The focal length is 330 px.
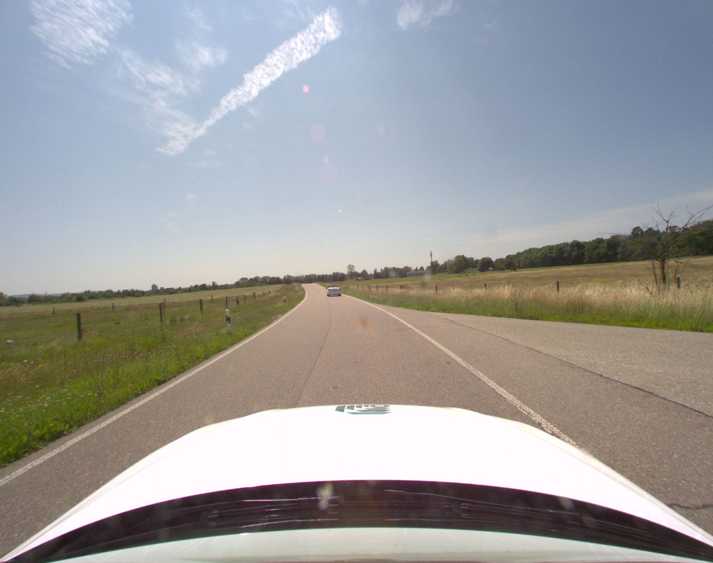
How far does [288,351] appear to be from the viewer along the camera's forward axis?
26.9 feet

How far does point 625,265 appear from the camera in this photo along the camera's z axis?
39.8 ft

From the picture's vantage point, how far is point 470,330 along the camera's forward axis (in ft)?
32.4

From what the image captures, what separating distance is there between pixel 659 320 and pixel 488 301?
21.1 ft

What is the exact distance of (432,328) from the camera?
34.7 feet

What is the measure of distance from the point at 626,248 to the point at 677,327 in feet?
13.6

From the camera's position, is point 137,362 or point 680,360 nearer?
point 680,360

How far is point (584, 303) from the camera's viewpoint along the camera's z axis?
11321 millimetres

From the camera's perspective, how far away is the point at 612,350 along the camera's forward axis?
263 inches

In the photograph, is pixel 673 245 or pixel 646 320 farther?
pixel 673 245

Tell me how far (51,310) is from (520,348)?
65.6 m

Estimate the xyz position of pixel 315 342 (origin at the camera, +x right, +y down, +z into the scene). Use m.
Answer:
(-1.10, 1.63, 8.97)

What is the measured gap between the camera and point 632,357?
20.0ft

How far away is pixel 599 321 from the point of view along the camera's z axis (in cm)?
1000

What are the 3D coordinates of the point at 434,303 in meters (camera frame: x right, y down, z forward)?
(4.24, 1.16, 18.04)

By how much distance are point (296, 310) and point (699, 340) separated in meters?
19.7

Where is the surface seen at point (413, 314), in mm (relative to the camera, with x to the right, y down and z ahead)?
(2688, 1531, 15568)

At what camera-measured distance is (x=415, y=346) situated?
7.62 m

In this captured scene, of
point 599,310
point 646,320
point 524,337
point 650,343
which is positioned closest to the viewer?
point 650,343

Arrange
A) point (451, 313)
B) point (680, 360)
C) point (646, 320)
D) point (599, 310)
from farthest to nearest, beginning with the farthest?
point (451, 313) > point (599, 310) > point (646, 320) > point (680, 360)

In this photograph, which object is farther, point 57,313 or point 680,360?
point 57,313

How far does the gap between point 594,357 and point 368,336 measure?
5.30m

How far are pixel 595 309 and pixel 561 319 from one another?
1.02 metres
